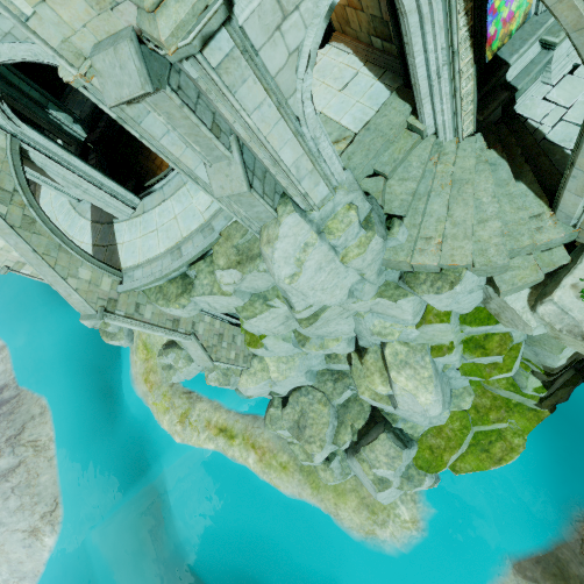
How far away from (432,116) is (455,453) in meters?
15.0

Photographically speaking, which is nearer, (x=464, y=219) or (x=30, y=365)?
(x=464, y=219)

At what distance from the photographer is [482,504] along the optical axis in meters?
19.9

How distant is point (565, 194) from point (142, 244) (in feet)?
40.3

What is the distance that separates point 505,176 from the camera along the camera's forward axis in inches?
390

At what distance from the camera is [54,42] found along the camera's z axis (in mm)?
4829

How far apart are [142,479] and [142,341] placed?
1259cm

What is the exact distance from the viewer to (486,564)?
746 inches

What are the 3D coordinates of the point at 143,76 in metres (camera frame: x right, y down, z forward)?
(-1.97, -2.85, 4.77)

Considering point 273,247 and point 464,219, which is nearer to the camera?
point 273,247

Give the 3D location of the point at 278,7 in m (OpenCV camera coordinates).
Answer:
(-0.20, -4.00, 5.17)

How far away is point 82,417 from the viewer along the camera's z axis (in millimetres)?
34956

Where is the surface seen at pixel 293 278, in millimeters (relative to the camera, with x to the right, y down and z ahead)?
(15, -331, 8924)

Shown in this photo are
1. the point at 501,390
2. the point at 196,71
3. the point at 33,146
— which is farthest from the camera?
the point at 501,390

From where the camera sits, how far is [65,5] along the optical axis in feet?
14.6

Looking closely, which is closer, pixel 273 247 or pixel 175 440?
pixel 273 247

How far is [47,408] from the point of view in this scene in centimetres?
3480

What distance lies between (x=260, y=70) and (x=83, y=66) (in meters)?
2.54

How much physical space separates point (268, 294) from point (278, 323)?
139 centimetres

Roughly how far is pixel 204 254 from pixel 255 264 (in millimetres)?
2471

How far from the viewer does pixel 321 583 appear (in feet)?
74.5

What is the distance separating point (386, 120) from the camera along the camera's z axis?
10069 mm

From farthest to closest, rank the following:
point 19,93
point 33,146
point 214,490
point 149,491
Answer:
point 149,491 > point 214,490 > point 19,93 > point 33,146
